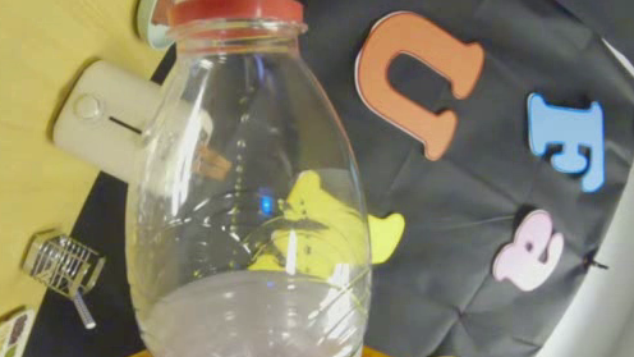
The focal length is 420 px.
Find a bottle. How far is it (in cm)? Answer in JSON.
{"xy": [249, 223], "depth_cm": 8.9}
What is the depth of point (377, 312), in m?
0.930
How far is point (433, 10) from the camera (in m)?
0.862
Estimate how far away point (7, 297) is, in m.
0.564
